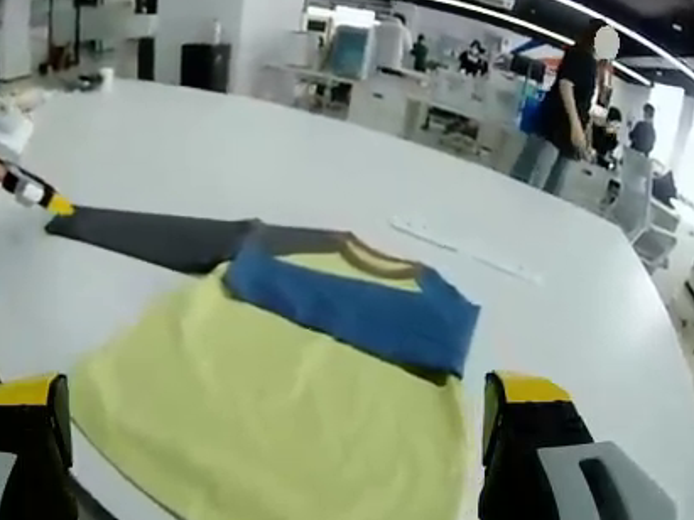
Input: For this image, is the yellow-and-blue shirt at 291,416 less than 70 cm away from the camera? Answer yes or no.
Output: Yes
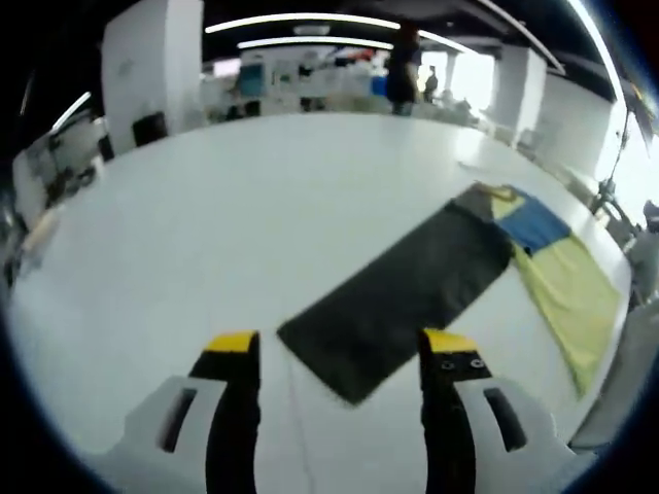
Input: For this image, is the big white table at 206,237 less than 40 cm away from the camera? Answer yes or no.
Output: Yes
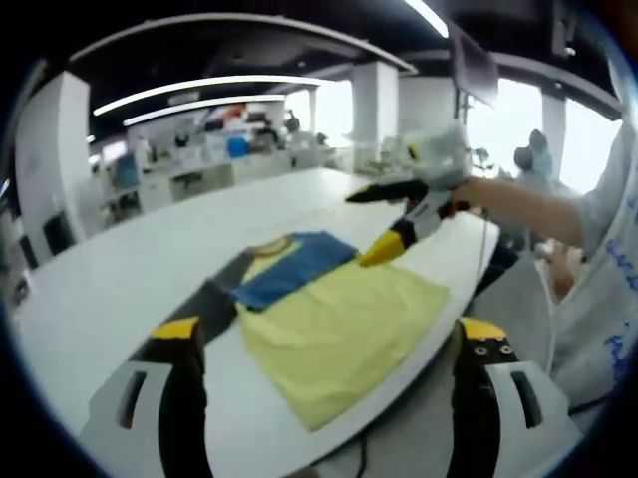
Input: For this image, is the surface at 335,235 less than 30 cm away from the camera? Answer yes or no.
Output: No
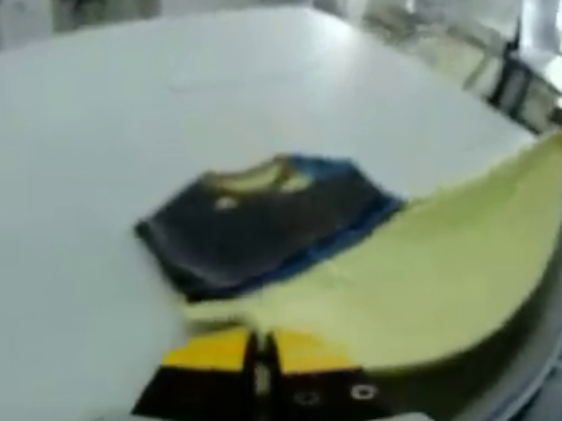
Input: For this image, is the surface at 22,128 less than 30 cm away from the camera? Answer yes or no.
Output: No
